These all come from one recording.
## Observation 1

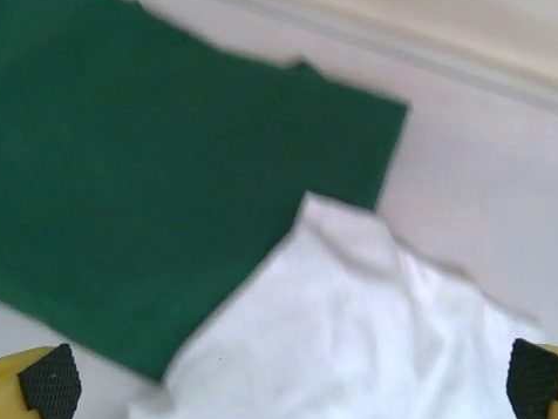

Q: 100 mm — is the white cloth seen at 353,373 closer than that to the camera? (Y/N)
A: N
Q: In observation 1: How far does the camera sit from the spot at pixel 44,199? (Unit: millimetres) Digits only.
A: 279
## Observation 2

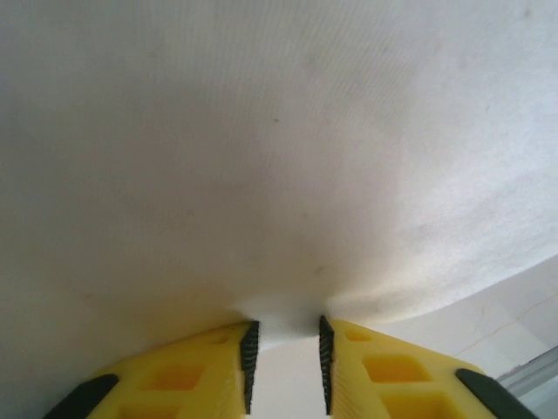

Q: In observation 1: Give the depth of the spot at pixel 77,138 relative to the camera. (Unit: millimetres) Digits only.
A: 293
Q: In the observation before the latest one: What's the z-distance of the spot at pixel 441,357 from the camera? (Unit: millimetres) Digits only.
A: 276
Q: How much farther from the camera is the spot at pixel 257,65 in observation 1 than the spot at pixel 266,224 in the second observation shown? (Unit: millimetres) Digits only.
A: 246
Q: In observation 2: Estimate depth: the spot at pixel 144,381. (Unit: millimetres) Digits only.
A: 63
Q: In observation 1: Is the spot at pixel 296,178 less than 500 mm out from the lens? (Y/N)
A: Y
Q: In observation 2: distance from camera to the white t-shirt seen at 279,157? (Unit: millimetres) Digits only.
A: 64
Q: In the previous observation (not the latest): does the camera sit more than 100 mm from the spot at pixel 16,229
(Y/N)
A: Y
